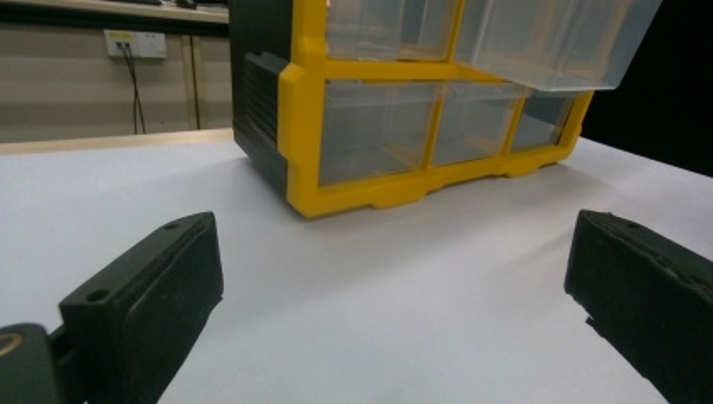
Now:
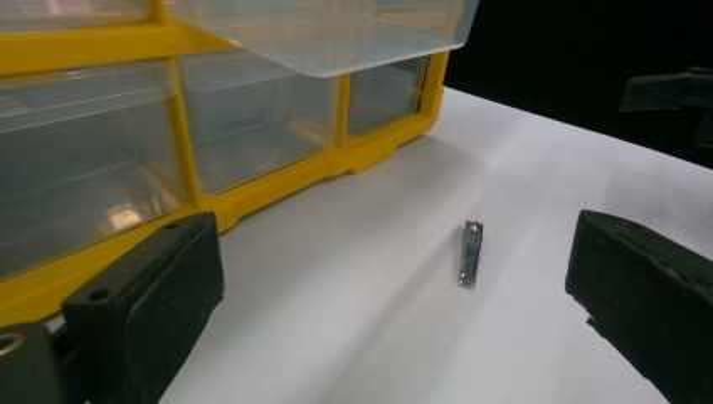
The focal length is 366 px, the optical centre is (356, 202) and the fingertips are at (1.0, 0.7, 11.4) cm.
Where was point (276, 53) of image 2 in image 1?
[514, 77]
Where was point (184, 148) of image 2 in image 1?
[431, 133]
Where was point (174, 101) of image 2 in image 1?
[438, 103]
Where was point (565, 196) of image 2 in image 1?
[687, 218]
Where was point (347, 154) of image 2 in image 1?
[508, 161]
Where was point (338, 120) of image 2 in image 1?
[507, 137]
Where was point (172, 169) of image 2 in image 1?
[414, 146]
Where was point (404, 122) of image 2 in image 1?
[546, 149]
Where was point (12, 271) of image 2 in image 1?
[325, 184]
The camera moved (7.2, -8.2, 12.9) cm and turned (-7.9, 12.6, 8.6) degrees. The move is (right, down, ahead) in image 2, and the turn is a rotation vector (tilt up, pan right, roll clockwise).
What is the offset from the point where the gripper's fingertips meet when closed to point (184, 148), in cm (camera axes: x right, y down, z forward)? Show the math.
Match in image 1: (431, 133)
Lens distortion: small
Corrected for the turn = (431, 133) rotated by (7.9, -12.6, -8.6) degrees = (336, 76)
Parallax in x = 336 − 184 = 152 px
Pixels from centre = 336 − 356 = -20 px
Depth = (focal length × move right − pixels from centre × move ahead) / parallax = (366 × 7.2 − (-20) × 12.9) / 152 = (2635.2 − (-258)) / 152 = 2893.2 / 152 = 19.0 cm
Right of the camera = (x − centre x) × depth / focal length = (184 − 356) × 19.0 / 366 = -8.9 cm
Down from the camera = (y − centre y) × depth / focal length = (148 − 202) × 19.0 / 366 = -2.8 cm
From the fingertips = (right, down, depth) − fingertips = (-8.9, -2.8, 19.0) − (1.0, 0.7, 11.4) = (-9.9, -3.5, 7.6) cm
Between the fingers? no
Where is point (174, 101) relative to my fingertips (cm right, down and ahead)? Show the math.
Match in image 1: (438, 103)
Lens distortion: small
Corrected for the turn = (438, 103) rotated by (7.9, -12.6, -8.6) degrees = (338, 43)
Parallax in x = 338 − 174 = 164 px
Pixels from centre = 338 − 356 = -18 px
Depth = (focal length × move right − pixels from centre × move ahead) / parallax = (366 × 7.2 − (-18) × 12.9) / 164 = (2635.2 − (-232.2)) / 164 = 2867.4 / 164 = 17.5 cm
Right of the camera = (x − centre x) × depth / focal length = (174 − 356) × 17.5 / 366 = -8.7 cm
Down from the camera = (y − centre y) × depth / focal length = (101 − 202) × 17.5 / 366 = -4.8 cm
From the fingertips = (right, down, depth) − fingertips = (-8.7, -4.8, 17.5) − (1.0, 0.7, 11.4) = (-9.7, -5.5, 6.1) cm
Between the fingers? no
